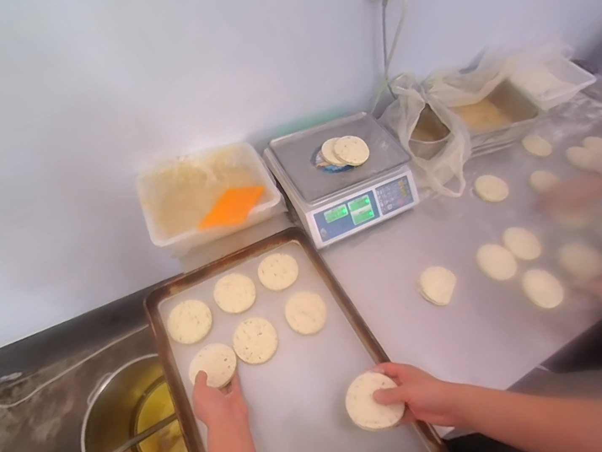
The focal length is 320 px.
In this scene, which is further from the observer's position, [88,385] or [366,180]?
[88,385]

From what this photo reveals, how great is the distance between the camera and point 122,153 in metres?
0.95

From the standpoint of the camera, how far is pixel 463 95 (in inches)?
44.19

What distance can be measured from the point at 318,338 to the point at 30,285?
1.16 m

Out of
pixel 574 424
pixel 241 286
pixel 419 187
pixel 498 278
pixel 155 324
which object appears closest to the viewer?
pixel 574 424

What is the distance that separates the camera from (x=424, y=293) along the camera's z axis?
77.7 centimetres

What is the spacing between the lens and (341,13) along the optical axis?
79.0 centimetres

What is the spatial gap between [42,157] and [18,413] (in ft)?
3.54

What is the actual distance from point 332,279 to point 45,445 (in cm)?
141.5

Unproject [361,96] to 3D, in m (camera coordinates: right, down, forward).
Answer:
(0.181, -0.385, 0.953)

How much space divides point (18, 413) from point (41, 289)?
1.756ft

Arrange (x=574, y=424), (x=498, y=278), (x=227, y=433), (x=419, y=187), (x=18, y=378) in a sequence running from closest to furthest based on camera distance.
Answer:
1. (x=574, y=424)
2. (x=227, y=433)
3. (x=498, y=278)
4. (x=419, y=187)
5. (x=18, y=378)

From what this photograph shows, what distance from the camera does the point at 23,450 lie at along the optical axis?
1254mm

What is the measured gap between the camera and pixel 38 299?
1257 millimetres

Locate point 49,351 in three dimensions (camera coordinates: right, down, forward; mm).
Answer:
(-1080, 540, 1377)

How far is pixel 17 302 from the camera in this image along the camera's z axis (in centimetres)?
122.1

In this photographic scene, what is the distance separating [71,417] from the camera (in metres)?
1.32

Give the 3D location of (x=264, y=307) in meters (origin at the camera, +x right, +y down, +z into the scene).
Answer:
(-0.083, 0.189, 0.740)

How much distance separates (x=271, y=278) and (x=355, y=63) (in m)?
0.63

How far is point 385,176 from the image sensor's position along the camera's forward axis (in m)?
0.85

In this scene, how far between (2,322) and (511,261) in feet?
5.71

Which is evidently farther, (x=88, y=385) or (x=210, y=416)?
(x=88, y=385)

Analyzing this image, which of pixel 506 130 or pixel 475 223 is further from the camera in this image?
pixel 506 130
